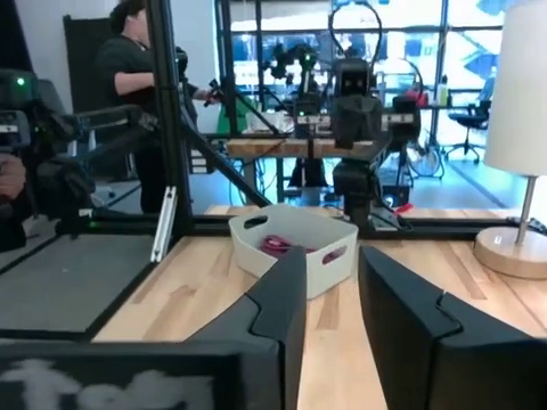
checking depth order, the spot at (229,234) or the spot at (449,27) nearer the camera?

The spot at (229,234).

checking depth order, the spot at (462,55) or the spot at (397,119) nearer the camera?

The spot at (397,119).

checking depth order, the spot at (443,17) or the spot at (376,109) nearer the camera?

The spot at (376,109).

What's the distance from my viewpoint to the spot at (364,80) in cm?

About 54.9 cm.

